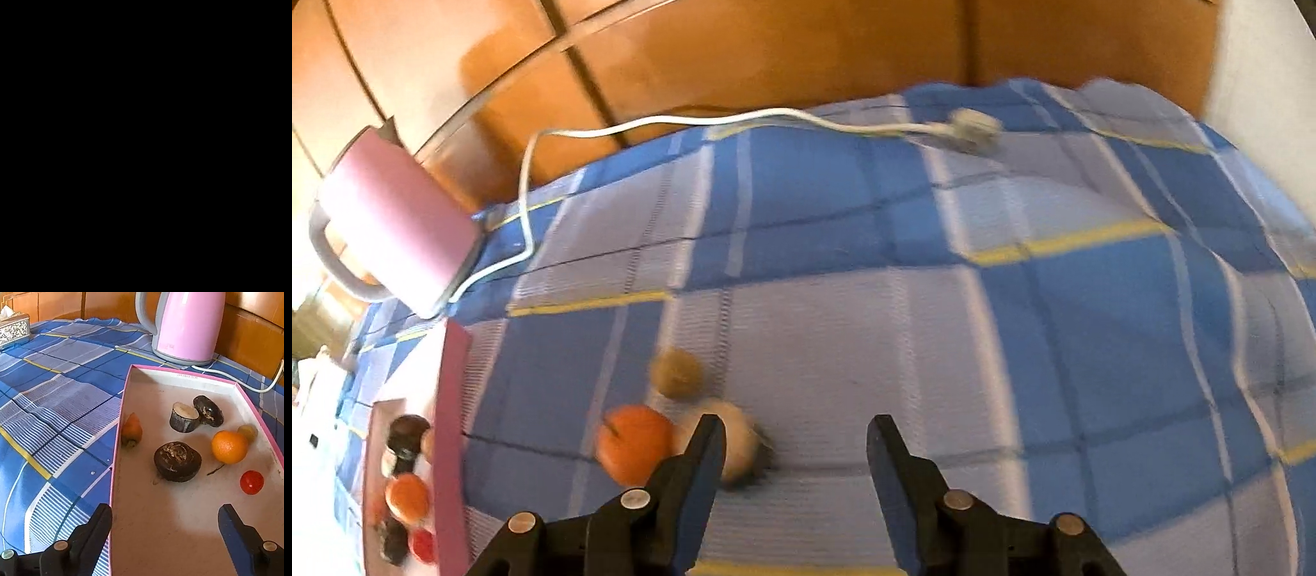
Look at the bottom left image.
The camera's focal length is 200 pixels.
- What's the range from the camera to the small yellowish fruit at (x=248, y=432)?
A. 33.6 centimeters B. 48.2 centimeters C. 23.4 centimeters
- C.
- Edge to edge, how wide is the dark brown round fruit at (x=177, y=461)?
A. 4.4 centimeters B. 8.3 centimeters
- A.
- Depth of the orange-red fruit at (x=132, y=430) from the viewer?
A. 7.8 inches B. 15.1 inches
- A.
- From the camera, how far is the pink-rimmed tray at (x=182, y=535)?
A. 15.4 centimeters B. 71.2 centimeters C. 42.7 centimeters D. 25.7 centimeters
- A.
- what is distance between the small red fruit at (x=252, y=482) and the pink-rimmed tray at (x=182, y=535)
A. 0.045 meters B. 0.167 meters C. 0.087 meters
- C.
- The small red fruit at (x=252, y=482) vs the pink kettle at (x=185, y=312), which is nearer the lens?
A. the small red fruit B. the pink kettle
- A.
